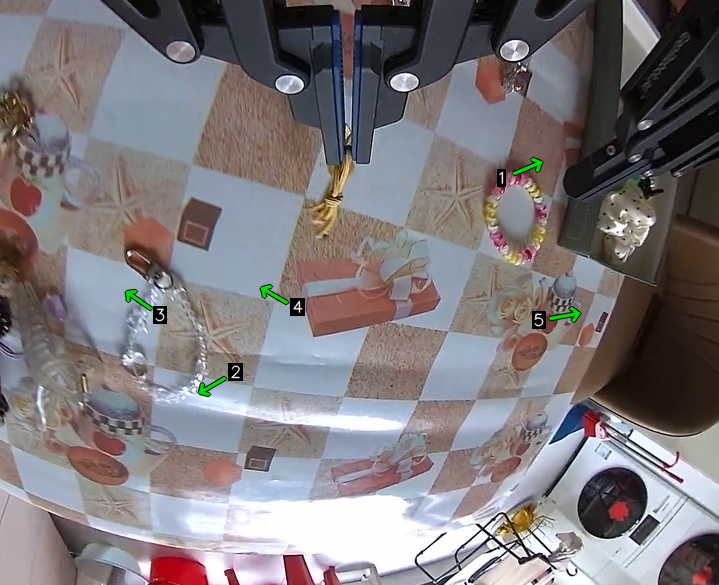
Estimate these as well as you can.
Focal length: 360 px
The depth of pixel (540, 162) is 24.4 centimeters.
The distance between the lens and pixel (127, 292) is 17.4 centimeters.
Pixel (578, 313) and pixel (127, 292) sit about 40.2 centimeters from each other.
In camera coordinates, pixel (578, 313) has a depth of 33.1 centimeters.
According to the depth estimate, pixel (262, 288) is 20.2 centimeters from the camera.
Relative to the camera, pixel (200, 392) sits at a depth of 21.1 centimeters.
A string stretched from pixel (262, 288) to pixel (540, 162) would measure 22.9 centimeters.
